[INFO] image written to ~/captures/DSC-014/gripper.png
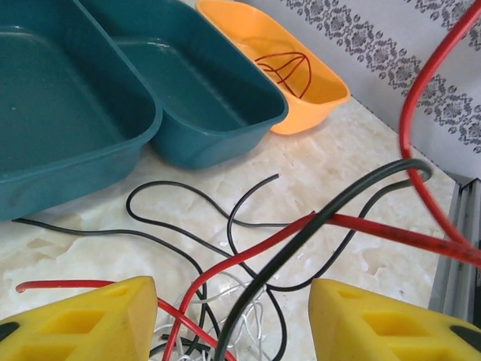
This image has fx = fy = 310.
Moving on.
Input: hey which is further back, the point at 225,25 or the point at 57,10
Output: The point at 225,25
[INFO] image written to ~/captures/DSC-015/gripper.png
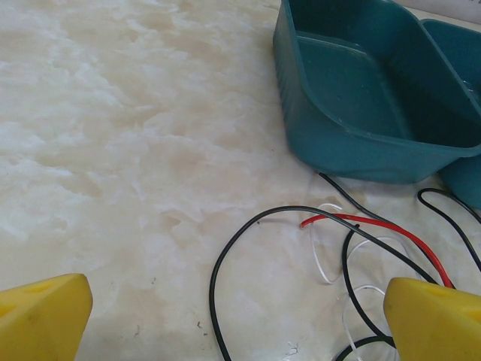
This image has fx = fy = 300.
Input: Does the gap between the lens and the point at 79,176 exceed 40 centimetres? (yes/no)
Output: No
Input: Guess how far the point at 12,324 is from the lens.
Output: 6.4 centimetres
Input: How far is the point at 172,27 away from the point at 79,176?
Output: 21.1 centimetres
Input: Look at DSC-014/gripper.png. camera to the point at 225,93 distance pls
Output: 40.5 centimetres
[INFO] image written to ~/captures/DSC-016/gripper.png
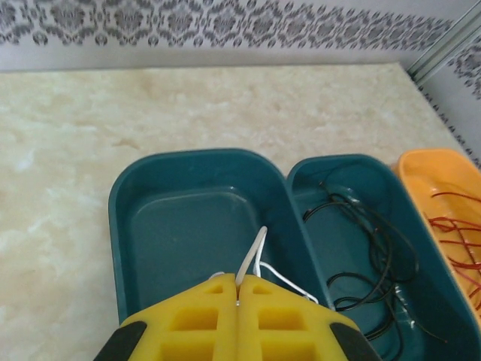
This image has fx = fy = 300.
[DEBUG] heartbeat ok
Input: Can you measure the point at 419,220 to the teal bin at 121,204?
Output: 31.7 centimetres
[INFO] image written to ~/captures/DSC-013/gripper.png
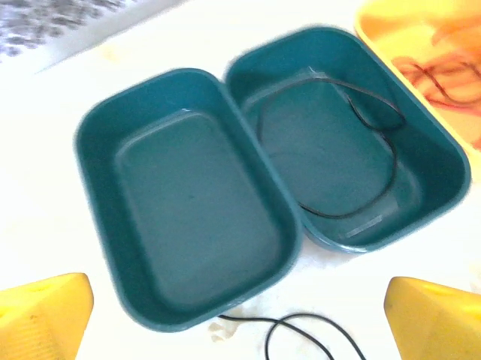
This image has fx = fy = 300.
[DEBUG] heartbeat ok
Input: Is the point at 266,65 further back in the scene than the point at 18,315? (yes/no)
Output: Yes
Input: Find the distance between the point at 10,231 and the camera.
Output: 33.3 centimetres
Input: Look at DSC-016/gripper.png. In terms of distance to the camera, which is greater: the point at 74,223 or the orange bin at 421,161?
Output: The orange bin at 421,161
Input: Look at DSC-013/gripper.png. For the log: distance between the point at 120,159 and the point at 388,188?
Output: 30.6 centimetres
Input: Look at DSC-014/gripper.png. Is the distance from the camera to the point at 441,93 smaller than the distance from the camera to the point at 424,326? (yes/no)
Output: No
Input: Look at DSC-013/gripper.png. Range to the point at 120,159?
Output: 35.3 centimetres
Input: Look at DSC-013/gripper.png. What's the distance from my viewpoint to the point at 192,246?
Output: 30.9 centimetres
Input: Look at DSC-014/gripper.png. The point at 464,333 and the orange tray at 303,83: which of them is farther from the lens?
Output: The orange tray at 303,83
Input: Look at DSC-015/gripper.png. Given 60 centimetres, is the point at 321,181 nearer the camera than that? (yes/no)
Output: Yes
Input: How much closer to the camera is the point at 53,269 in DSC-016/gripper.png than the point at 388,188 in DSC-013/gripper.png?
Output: 6.5 centimetres
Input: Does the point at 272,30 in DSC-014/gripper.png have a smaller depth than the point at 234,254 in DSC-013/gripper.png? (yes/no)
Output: No
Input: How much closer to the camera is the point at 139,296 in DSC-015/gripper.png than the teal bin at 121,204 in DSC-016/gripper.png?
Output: 7.8 centimetres
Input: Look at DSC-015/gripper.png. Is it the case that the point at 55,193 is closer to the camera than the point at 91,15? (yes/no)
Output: Yes
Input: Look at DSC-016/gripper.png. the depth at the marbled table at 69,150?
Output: 30.6 centimetres
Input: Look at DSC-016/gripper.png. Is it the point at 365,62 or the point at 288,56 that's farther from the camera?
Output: The point at 365,62
